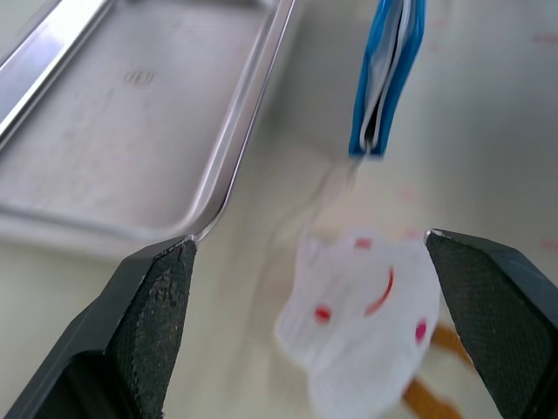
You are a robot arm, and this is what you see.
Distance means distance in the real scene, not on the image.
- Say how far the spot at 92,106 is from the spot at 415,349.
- 28.0 centimeters
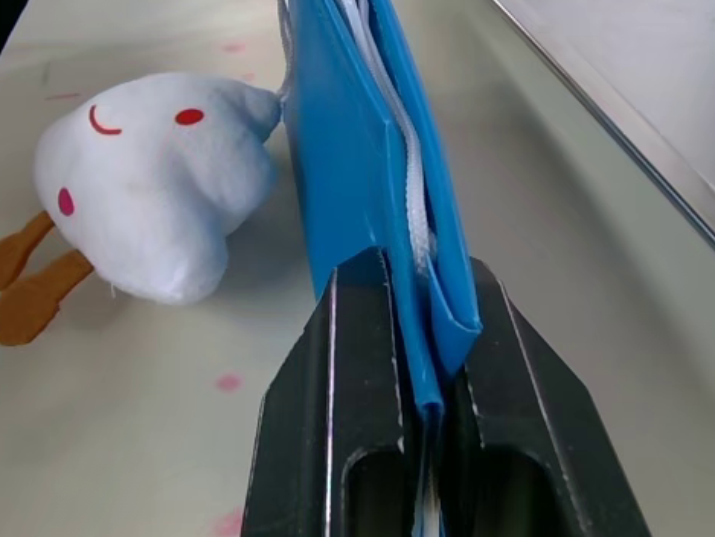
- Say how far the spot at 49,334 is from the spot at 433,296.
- 14.7 centimeters
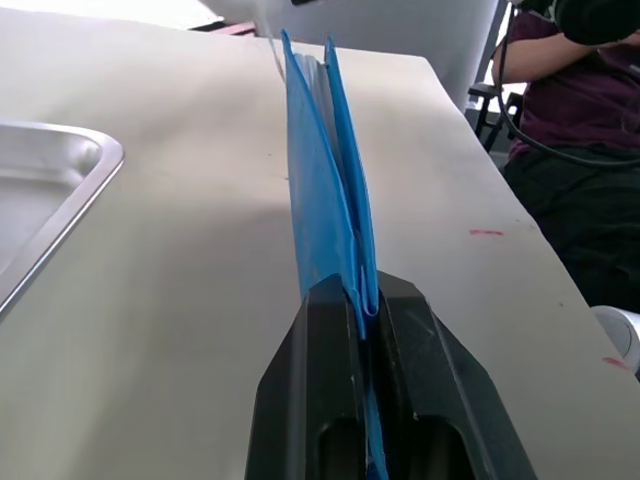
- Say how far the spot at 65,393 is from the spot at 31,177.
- 16.5 centimeters
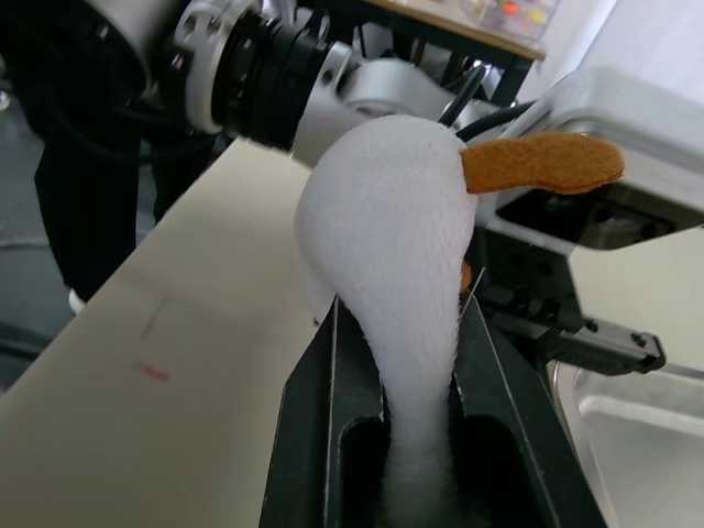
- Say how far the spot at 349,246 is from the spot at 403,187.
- 1.4 centimeters
